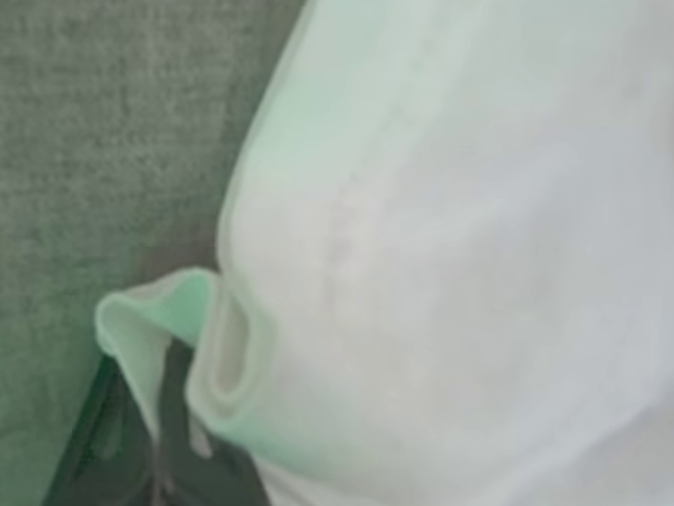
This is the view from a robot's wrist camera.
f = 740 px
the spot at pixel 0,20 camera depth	2.5 inches
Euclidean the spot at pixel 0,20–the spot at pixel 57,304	1.2 inches
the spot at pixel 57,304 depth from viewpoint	2.9 inches
